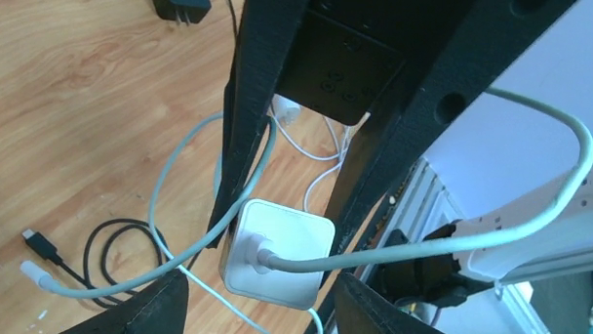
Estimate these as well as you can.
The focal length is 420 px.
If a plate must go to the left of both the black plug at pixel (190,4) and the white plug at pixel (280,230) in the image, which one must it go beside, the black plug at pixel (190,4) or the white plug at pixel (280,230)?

The black plug.

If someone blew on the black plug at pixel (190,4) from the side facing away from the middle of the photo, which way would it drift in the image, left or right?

Right.

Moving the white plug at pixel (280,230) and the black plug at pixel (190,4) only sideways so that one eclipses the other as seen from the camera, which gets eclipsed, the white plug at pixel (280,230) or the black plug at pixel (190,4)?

The black plug.

